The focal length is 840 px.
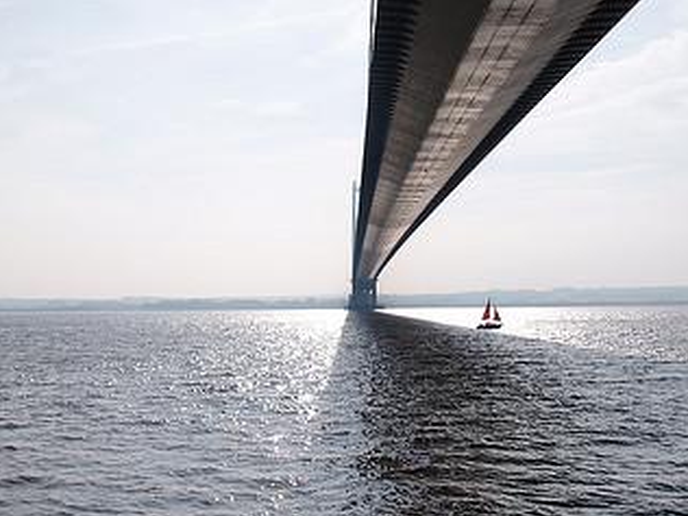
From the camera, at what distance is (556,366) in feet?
156

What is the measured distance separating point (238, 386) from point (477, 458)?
21.2 metres

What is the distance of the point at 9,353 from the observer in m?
65.0

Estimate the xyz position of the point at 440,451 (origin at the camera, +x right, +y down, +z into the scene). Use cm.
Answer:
(228, 454, 1938)

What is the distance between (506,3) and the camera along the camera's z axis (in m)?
22.0

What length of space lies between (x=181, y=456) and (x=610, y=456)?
387 inches

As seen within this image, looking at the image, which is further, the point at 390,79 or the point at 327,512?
the point at 390,79

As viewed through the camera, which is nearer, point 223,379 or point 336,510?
point 336,510

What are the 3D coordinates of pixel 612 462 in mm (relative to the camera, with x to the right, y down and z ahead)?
(5862, 4463, 17873)

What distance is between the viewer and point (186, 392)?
115 feet

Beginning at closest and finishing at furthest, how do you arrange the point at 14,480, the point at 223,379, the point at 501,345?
the point at 14,480
the point at 223,379
the point at 501,345

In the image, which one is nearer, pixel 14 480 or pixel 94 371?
pixel 14 480

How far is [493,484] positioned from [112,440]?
420 inches

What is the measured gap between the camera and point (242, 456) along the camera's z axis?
63.5ft

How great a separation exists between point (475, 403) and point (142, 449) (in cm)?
1321

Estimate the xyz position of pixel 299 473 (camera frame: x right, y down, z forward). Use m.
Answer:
(-0.91, 4.45, 17.16)

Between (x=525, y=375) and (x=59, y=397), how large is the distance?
72.3 ft

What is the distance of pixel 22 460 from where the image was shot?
19036mm

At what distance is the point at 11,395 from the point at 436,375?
19.4 m

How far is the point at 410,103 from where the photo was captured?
35.0 m

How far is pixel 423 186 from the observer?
54822mm

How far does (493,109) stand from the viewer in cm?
3470

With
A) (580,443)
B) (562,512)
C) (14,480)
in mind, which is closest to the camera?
(562,512)
